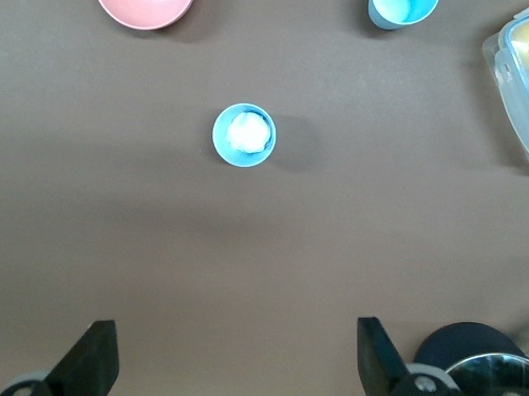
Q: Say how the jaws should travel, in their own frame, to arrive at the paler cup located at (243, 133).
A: left by 0.6 in, up by 2.7 in, forward by 15.7 in
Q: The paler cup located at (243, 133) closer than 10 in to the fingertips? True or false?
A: false
